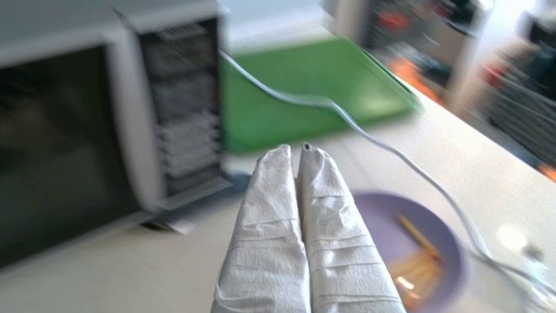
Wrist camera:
For this image, determine the depth of the spot at pixel (x=218, y=40). (in cm) Round it. 42
For this image, determine the depth of the spot at pixel (x=31, y=226). (in cm) Round it. 43
For this image, determine the depth of the spot at pixel (x=34, y=37). (in cm) Round it. 34
For this image, determine the depth of the spot at pixel (x=303, y=132). (in cm) Round it. 72
For this image, determine the depth of the spot at pixel (x=147, y=207). (in cm) Round it. 51
For this image, determine the depth of the spot at pixel (x=155, y=9). (in cm) Round it. 39
Give me the depth of the spot at pixel (x=535, y=1). (in cm) Round it. 131
